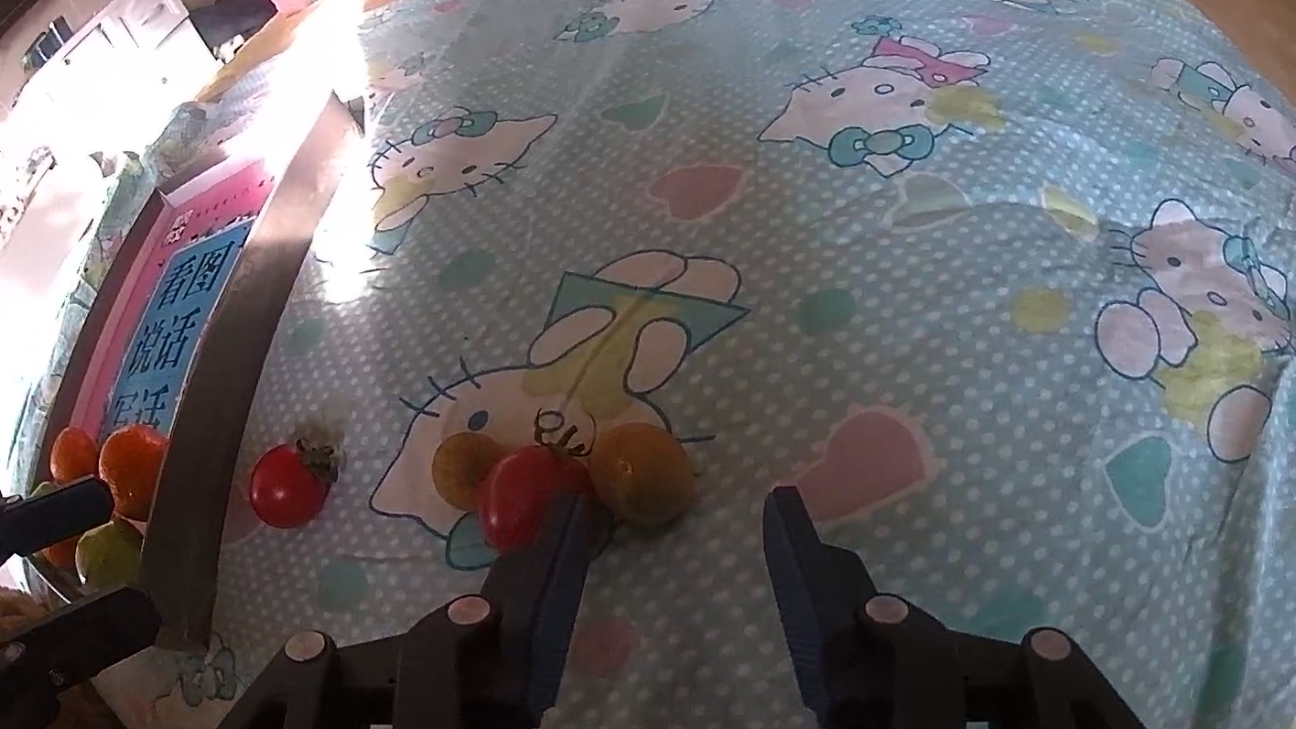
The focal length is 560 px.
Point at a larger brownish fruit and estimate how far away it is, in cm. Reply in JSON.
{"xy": [646, 473], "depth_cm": 13.1}
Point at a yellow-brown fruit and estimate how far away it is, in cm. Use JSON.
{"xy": [463, 464], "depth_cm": 15.1}
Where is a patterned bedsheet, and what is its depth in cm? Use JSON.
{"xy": [870, 286], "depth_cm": 16.2}
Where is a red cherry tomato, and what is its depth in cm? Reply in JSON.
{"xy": [523, 492], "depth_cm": 13.2}
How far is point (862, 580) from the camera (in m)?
0.084
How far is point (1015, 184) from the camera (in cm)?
17.1
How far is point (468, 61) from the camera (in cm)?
30.2
